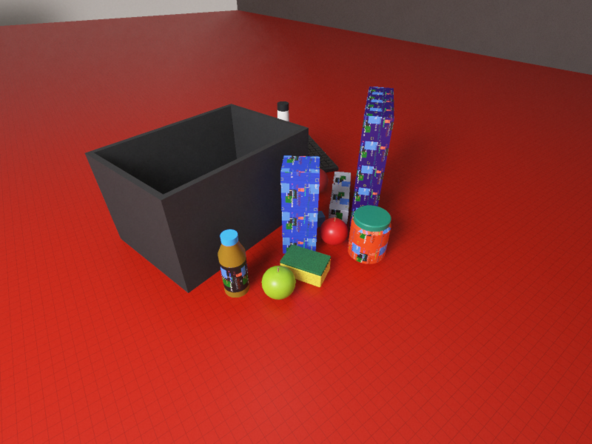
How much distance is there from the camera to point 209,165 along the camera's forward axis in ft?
2.926

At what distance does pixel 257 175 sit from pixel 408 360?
1.430ft

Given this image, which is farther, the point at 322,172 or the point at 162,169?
the point at 322,172

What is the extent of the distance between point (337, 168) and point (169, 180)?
0.498m

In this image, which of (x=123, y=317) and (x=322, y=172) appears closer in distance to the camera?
(x=123, y=317)

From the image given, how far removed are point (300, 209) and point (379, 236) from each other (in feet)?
0.556

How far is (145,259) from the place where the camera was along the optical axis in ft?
2.387

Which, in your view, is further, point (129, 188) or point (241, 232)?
point (241, 232)

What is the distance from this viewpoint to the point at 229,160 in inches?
36.99

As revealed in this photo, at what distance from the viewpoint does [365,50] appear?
2526mm

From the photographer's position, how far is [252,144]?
0.886 meters

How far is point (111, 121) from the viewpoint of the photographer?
1366 millimetres

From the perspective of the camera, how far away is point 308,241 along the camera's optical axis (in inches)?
28.21

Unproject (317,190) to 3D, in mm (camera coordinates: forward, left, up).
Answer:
(636, -40, 60)

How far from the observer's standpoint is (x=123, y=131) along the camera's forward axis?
4.223 feet

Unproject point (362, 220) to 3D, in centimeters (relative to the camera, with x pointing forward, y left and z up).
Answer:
(66.9, -13.5, 0.4)

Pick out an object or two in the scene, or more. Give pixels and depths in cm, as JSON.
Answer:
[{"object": "jar", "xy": [369, 234], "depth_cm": 66.3}, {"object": "box", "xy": [300, 200], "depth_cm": 65.3}, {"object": "bottle", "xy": [233, 265], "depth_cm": 59.1}]

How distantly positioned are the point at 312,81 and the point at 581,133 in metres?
1.237
